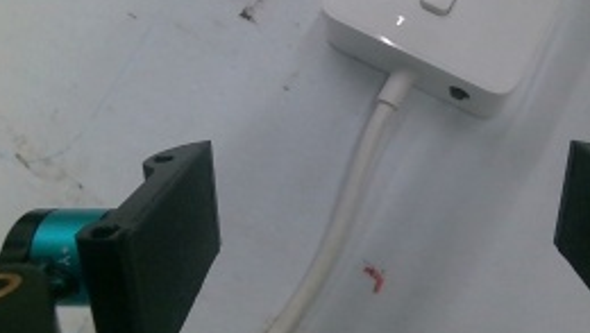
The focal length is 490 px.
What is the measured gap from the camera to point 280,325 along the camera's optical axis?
204 millimetres

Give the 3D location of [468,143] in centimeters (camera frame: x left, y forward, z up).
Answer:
(-7.5, 20.6, 1.0)

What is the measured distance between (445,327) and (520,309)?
1.22 inches

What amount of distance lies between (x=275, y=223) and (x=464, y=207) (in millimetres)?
81

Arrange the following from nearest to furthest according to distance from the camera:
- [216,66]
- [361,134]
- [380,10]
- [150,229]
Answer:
[150,229] < [380,10] < [361,134] < [216,66]

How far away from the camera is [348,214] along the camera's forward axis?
0.684 feet

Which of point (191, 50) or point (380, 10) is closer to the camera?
point (380, 10)

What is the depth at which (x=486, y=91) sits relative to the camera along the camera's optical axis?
0.182 metres

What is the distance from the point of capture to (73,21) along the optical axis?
25.7cm

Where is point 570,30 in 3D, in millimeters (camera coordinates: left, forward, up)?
(-123, 208, 61)

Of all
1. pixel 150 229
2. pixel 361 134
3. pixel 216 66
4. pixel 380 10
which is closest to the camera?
pixel 150 229

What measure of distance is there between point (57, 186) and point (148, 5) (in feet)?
0.319

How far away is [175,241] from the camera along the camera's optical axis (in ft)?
0.300

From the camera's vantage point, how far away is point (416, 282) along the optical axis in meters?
0.199

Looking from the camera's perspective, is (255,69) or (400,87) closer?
(400,87)

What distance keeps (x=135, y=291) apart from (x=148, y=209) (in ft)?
0.042

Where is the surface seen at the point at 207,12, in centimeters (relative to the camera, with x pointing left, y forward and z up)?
(4.2, 24.4, 7.5)

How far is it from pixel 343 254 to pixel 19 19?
0.665ft

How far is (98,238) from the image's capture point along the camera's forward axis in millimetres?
76

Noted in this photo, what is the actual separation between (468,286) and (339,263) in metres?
0.054

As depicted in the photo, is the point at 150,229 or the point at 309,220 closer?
the point at 150,229

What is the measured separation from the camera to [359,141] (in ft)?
0.708

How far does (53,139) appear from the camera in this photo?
0.803 ft
